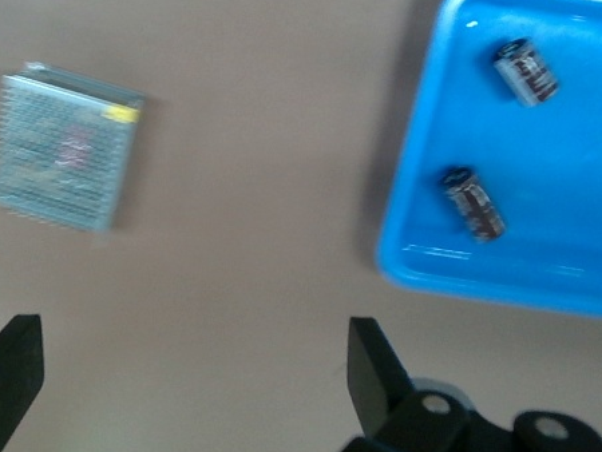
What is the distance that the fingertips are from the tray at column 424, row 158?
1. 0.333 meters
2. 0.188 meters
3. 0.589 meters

1

